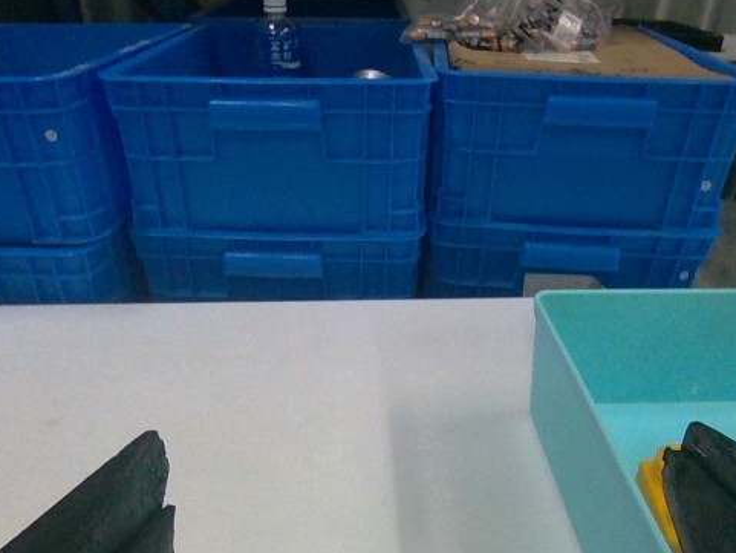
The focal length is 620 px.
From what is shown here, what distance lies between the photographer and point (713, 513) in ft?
0.293

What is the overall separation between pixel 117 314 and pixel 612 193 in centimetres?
51.9

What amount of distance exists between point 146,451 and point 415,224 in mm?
568

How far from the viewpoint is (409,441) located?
44.8 centimetres

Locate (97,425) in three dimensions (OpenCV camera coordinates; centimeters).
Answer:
(-20.5, 11.3, 46.7)

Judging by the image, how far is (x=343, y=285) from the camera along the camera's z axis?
676 millimetres

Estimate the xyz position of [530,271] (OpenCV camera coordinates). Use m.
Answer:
(0.183, -0.005, 0.700)

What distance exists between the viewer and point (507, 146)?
64.0cm

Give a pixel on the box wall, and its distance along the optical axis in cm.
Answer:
(580, 423), 34.6 cm

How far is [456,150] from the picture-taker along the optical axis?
25.52 inches

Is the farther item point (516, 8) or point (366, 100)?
point (516, 8)

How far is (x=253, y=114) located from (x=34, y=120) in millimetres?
191

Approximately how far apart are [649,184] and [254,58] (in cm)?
58.0

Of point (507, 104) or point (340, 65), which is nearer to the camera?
point (507, 104)

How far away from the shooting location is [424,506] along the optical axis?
0.396m

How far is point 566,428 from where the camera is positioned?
1.232 feet

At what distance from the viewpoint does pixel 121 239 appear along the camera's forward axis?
654mm

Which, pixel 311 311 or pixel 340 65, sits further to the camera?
pixel 340 65
